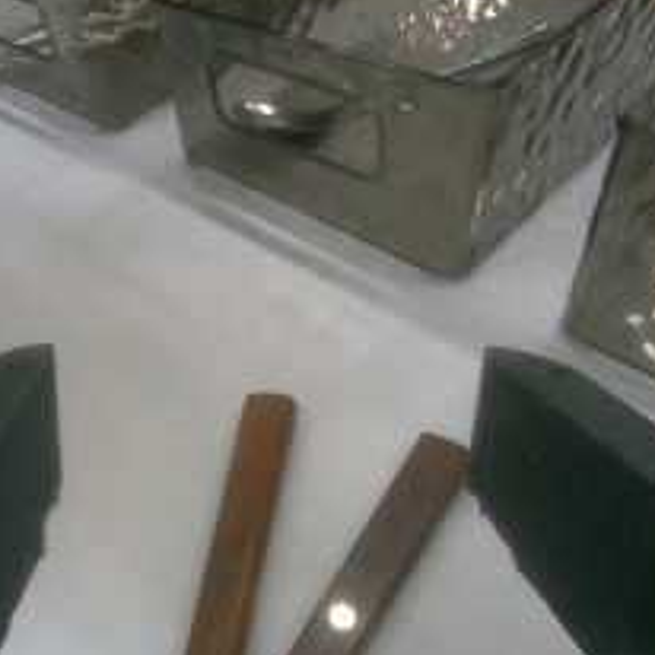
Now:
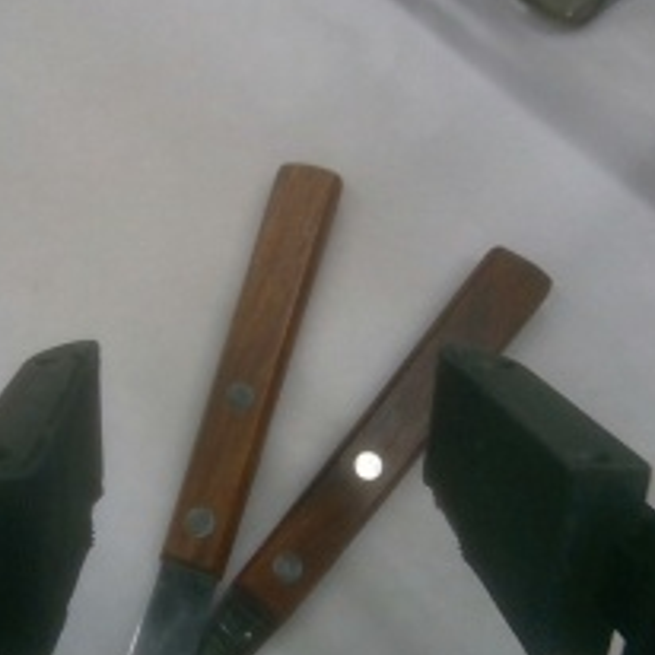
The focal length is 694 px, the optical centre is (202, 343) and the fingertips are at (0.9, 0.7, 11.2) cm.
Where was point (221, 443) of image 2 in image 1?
[214, 611]
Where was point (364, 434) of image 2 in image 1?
[335, 592]
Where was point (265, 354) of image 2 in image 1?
[246, 536]
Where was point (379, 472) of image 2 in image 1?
[354, 621]
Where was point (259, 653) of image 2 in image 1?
out of view
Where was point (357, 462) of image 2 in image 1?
[332, 615]
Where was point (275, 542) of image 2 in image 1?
out of view
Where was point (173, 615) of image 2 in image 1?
out of view
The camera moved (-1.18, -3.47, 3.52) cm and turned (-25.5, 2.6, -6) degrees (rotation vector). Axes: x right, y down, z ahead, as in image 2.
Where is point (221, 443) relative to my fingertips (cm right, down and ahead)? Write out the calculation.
In image 1: (214, 611)
Lens distortion: small
With the camera's turn undone = (214, 611) rotated by (25.5, -2.6, 6) degrees = (172, 289)
Shift in y = 289 - 443 = -154 px
Pixels from centre = 289 - 343 = -54 px
Depth = (focal length × move down - pixels from centre × move ahead) / shift = (694 × (-3.47) - (-54) × 3.52) / (-154) = (-2408.18 - (-190.08)) / (-154) = -2218.1 / (-154) = 14.4 cm
Right of the camera = (x - centre x) × depth / focal length = (221 - 202) × 14.4 / 694 = 0.4 cm
Down from the camera = (y - centre y) × depth / focal length = (443 - 343) × 14.4 / 694 = 2.1 cm
From the fingertips = (right, down, depth) - fingertips = (0.4, 2.1, 14.4) - (0.9, 0.7, 11.2) = (-0.5, 1.4, 3.2) cm
Between the fingers? no
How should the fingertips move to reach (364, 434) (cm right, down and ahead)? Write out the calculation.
In image 1: (335, 592)
Lens distortion: small
With the camera's turn undone = (335, 592) rotated by (25.5, -2.6, 6) degrees = (286, 283)
Shift in y = 283 - 434 = -151 px
Pixels from centre = 283 - 343 = -60 px
Depth = (focal length × move down - pixels from centre × move ahead) / shift = (694 × (-3.47) - (-60) × 3.52) / (-151) = (-2408.18 - (-211.2)) / (-151) = -2196.98 / (-151) = 14.5 cm
Right of the camera = (x - centre x) × depth / focal length = (364 - 202) × 14.5 / 694 = 3.4 cm
Down from the camera = (y - centre y) × depth / focal length = (434 - 343) × 14.5 / 694 = 1.9 cm
From the fingertips = (right, down, depth) - fingertips = (3.4, 1.9, 14.5) - (0.9, 0.7, 11.2) = (2.5, 1.2, 3.3) cm
Between the fingers? no
